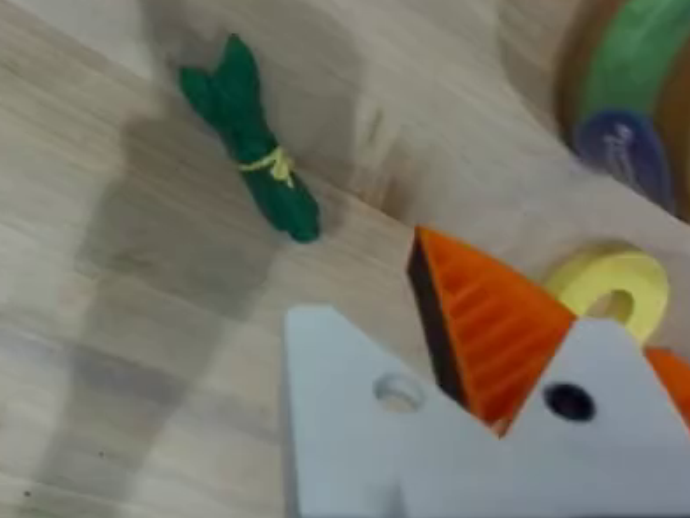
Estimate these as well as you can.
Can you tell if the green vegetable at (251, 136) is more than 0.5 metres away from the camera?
No
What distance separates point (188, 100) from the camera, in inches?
11.5
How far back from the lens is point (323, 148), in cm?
33.3
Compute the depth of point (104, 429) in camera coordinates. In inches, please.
13.2
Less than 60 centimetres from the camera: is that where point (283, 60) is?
Yes
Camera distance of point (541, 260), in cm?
41.1
